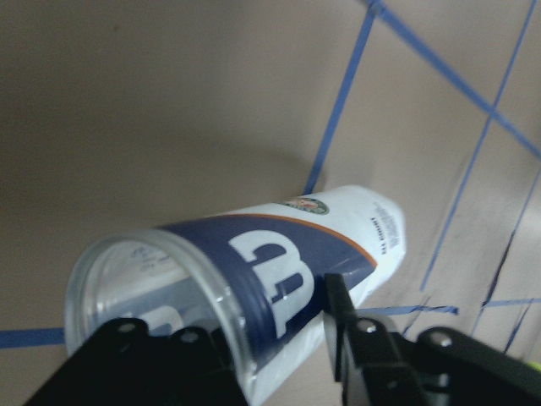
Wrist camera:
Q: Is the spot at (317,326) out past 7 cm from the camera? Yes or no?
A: Yes
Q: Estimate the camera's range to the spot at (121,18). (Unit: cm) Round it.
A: 18 cm
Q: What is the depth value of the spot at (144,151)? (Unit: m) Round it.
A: 0.21 m
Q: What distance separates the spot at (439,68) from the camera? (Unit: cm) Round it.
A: 35 cm
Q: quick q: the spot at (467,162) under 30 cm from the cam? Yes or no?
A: No
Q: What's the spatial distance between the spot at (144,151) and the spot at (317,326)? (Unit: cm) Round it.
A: 13 cm
